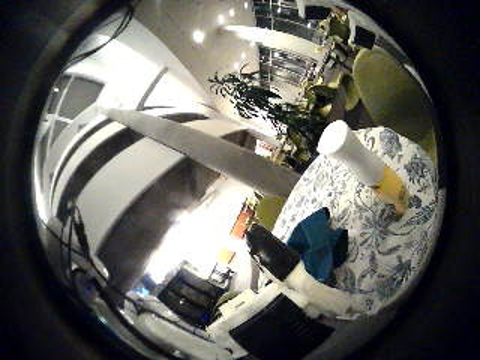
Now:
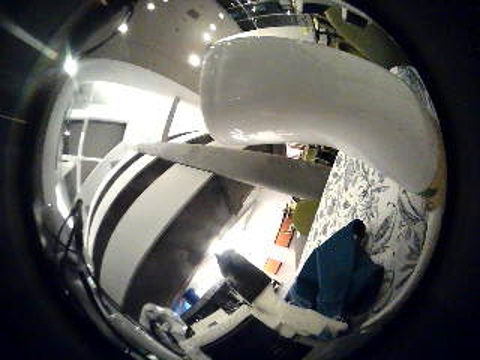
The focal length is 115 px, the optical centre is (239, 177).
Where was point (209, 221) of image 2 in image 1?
[173, 202]
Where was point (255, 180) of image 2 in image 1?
[229, 171]
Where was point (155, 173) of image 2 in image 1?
[122, 143]
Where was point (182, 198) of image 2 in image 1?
[149, 176]
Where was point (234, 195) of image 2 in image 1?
[200, 181]
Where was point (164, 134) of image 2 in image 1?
[140, 103]
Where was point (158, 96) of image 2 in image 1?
[148, 62]
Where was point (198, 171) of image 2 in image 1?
[169, 150]
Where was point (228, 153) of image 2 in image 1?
[204, 138]
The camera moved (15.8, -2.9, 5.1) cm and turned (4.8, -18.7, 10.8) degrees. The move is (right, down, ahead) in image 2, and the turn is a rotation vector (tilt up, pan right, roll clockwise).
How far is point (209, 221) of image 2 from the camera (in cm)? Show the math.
Match in image 1: (173, 202)
Lens distortion: too large to triangulate
Depth by eye ≈ 249.8 cm
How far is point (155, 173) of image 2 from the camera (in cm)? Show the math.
Match in image 1: (122, 143)
Lens distortion: too large to triangulate
Depth by eye ≈ 320.6 cm
